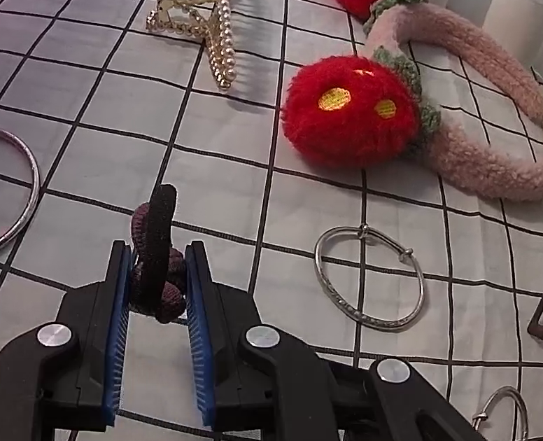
Determine whether the spot at pixel (159, 54) or the spot at pixel (119, 238) is closer to the camera.

the spot at pixel (119, 238)

distance from camera to the spot at pixel (144, 393)?

13.5 cm

Range to the spot at pixel (31, 321)?

13.4 cm

I want to know how far the spot at pixel (159, 246) is from the camera.

10.5 cm

Of the spot at pixel (507, 80) and the spot at pixel (518, 185), is the latter farther from the camera? Answer yes or no.

no

How far do you reckon the spot at pixel (159, 54) is from the spot at pixel (518, 185)?

21.1 cm

The spot at pixel (119, 238) and the spot at pixel (31, 321): distance?

4.8 cm

